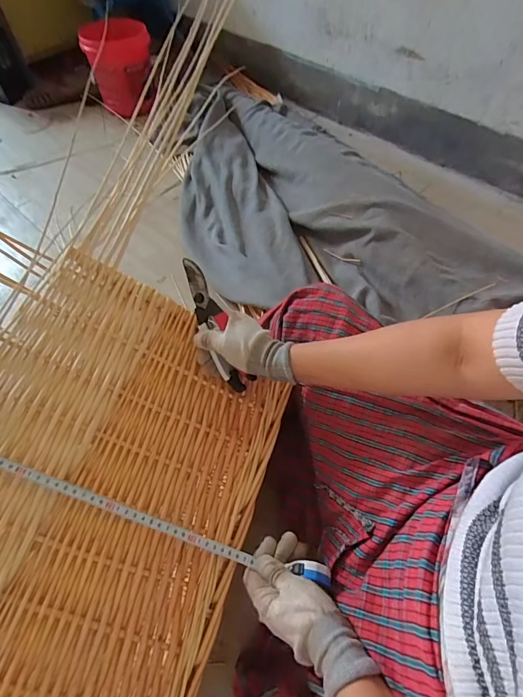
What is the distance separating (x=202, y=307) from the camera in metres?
0.53

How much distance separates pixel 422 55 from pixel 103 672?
162.5 centimetres

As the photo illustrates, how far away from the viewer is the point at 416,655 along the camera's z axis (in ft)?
1.10

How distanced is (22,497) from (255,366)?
0.29 m

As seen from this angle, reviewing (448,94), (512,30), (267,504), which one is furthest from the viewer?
(448,94)

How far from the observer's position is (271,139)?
4.258 feet

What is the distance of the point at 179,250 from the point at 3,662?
3.212ft

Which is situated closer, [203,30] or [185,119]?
[185,119]

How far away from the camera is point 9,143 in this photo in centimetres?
146.8

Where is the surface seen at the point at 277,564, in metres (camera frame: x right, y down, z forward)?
(0.019, 0.255, 0.452)

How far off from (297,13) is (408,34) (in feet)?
1.38

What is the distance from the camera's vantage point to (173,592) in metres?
0.44

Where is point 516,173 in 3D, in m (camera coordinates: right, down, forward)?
(0.812, -0.557, 1.223)

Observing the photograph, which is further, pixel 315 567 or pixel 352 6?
pixel 352 6

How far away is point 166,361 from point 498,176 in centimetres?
131.2

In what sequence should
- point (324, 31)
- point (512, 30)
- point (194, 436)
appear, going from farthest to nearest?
point (324, 31)
point (512, 30)
point (194, 436)

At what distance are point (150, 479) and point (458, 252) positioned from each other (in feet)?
2.97

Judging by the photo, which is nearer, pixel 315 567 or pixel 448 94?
pixel 315 567

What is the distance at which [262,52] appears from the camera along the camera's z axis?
1.51 metres

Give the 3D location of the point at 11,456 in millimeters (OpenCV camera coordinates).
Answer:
(-270, 117, 415)

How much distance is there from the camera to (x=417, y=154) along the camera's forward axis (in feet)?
4.50

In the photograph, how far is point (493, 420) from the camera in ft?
1.55

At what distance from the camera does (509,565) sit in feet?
0.94
